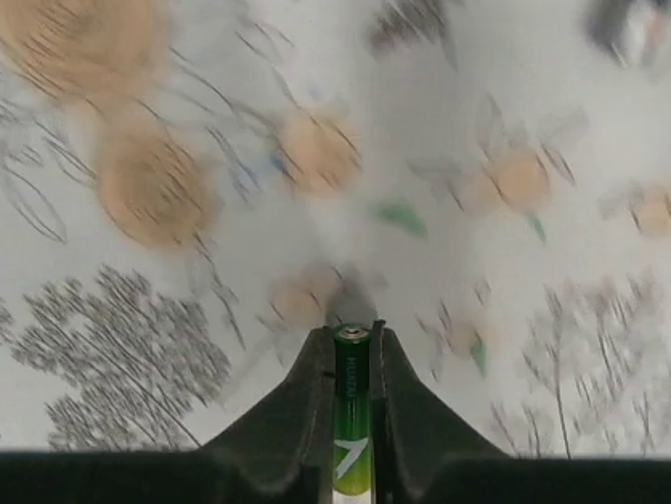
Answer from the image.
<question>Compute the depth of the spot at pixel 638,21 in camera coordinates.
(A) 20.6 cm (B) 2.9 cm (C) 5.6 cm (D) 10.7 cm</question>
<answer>(D)</answer>
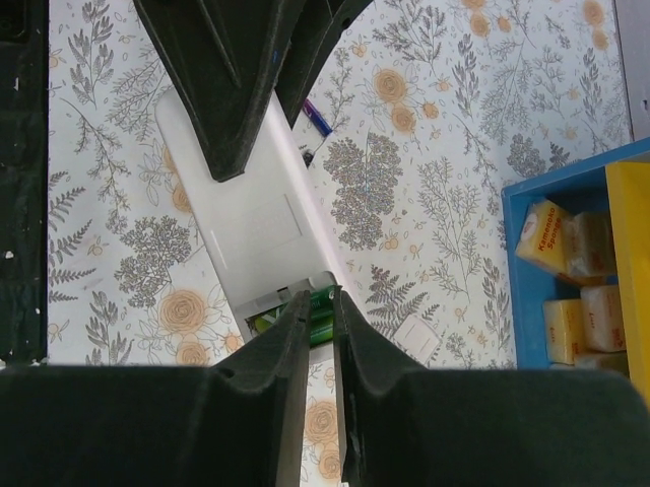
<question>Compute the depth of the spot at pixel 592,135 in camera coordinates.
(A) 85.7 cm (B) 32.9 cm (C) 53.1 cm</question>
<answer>(C)</answer>
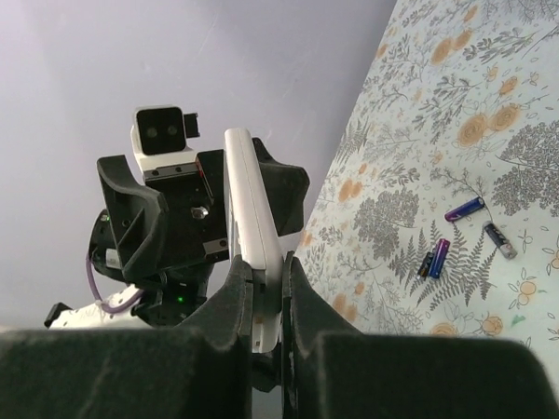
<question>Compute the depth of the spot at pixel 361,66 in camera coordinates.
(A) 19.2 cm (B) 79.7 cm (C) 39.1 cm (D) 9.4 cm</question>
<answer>(B)</answer>
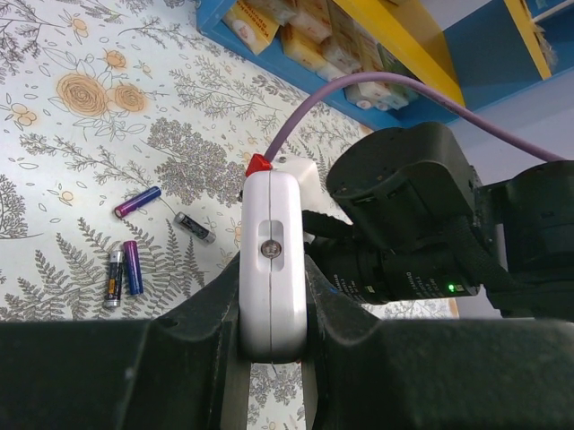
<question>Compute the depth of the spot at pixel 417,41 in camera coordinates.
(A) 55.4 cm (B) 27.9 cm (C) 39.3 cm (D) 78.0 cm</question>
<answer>(A)</answer>
